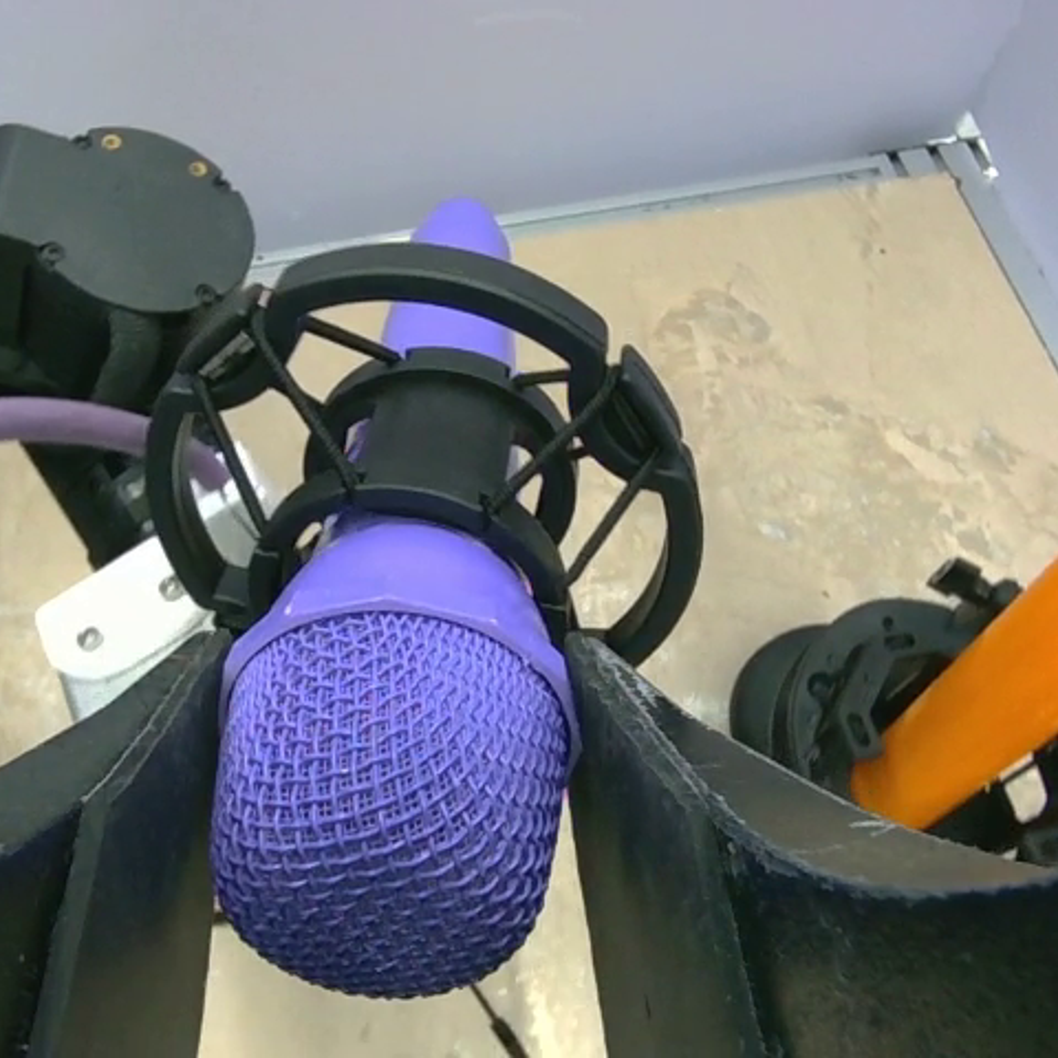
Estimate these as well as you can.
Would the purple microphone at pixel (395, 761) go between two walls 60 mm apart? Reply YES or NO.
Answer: YES
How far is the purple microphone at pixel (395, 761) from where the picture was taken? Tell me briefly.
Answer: Looking through the camera, the purple microphone at pixel (395, 761) is about 10.2 cm away.
